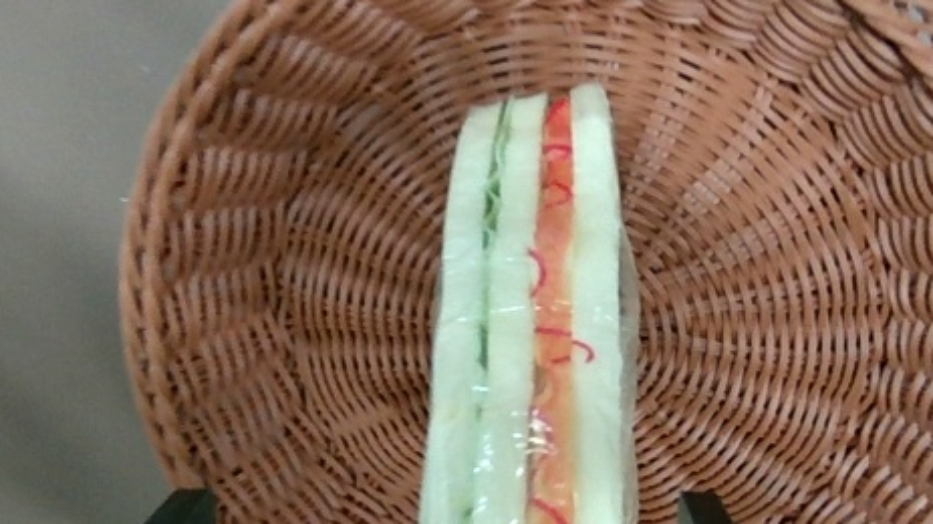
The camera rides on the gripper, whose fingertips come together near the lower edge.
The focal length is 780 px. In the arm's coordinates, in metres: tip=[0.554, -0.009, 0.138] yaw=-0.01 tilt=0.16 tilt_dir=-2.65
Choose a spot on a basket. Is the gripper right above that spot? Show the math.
Basket: at (843, 196)
Spot straight below the gripper: (475, 442)
Offset right in the image ≈ 0.108 m
Offset up in the image ≈ 0.044 m
Image right, in the arm's axes = (cos(yaw), sin(yaw)) = (cos(-0.01), sin(-0.01)) = (1.000, -0.010)
Image up, in the arm's axes = (-sin(yaw), cos(yaw)) = (0.010, 1.000)
Move = offset right × image right + offset up × image up = 0.108 × (1.000, -0.010) + 0.044 × (0.010, 1.000) = (0.108, 0.043) m
Goal = tip + move = (0.554, -0.009) + (0.108, 0.043) = (0.662, 0.034) m
Length of the move = √(0.108² + 0.043²) = 0.116 m
Lined up (within 0.02 m)? 0.116 ≥ 0.02, so no
